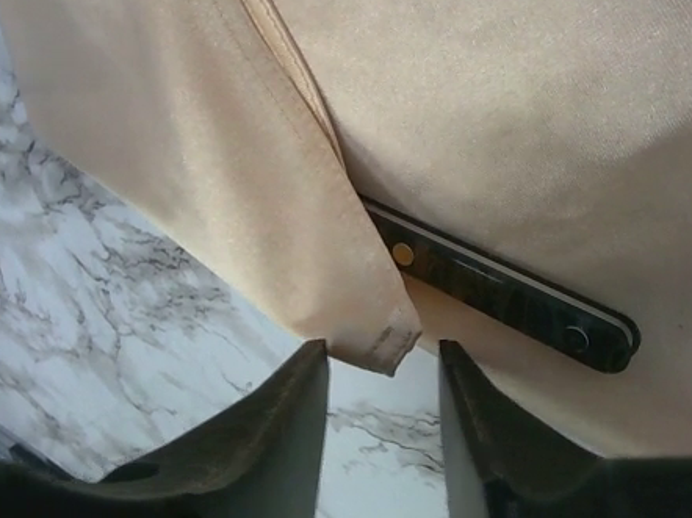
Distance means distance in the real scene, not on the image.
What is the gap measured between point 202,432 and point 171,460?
1.1cm

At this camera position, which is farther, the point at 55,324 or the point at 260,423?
the point at 55,324

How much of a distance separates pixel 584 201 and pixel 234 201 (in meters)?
0.09

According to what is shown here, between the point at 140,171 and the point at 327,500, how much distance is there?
15.5 cm

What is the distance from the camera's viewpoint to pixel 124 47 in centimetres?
17.6

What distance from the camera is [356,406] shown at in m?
0.21

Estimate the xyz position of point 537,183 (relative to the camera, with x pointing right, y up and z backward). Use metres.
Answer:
(0.041, 0.016, -0.127)

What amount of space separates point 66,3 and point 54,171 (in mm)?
120

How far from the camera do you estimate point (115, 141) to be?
198mm

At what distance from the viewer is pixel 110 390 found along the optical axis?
0.38 meters

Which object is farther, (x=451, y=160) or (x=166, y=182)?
(x=166, y=182)

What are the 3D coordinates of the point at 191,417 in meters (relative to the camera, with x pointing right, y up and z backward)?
(-0.077, -0.080, -0.317)

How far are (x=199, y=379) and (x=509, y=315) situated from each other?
18.8 cm

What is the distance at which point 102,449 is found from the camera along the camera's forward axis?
0.46 metres

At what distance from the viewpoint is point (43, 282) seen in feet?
1.23

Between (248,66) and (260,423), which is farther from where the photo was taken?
(248,66)

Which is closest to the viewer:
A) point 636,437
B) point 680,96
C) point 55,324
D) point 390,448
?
point 680,96

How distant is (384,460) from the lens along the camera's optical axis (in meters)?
0.22

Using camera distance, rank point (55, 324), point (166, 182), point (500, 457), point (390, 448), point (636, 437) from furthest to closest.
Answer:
point (55, 324)
point (390, 448)
point (166, 182)
point (636, 437)
point (500, 457)

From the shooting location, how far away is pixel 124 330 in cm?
32.4

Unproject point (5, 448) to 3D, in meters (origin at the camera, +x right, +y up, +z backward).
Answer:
(-0.380, -0.213, -0.718)

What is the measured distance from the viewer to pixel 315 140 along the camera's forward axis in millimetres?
155

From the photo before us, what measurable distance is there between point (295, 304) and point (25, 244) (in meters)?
0.26
